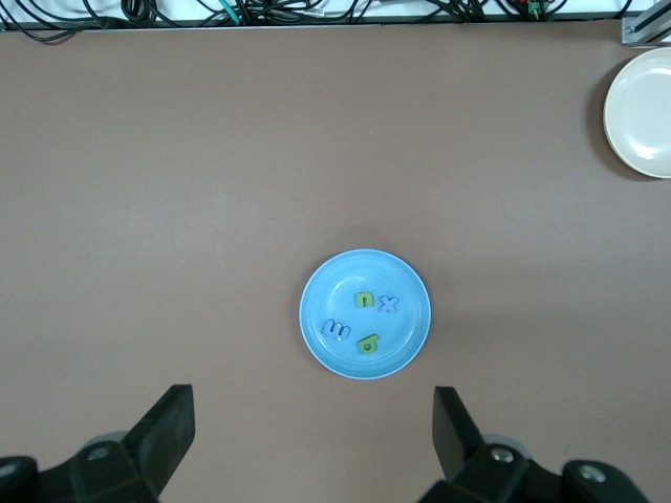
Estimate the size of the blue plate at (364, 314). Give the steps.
Actual span ≈ 20.0 cm
Edges: (299, 314), (430, 314)
Span in the image = 430 - 299 = 131 px
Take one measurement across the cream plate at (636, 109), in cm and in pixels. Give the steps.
Actual span ≈ 17.4 cm
Edges: (637, 57), (637, 170)
Span in the image = 170 - 57 = 113 px
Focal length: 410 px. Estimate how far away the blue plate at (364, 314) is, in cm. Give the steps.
Depth = focal length · actual span / span in the image = 410 · 20.0 / 131 = 62.6 cm
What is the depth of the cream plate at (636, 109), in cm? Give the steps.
Depth = focal length · actual span / span in the image = 410 · 17.4 / 113 = 63.1 cm
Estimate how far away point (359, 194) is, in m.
0.64
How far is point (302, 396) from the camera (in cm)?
64.5
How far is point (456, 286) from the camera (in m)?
0.65
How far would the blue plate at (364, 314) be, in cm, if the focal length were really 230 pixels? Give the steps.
Depth = focal length · actual span / span in the image = 230 · 20.0 / 131 = 35.1 cm
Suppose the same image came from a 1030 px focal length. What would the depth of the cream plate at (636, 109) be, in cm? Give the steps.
Depth = focal length · actual span / span in the image = 1030 · 17.4 / 113 = 158.6 cm
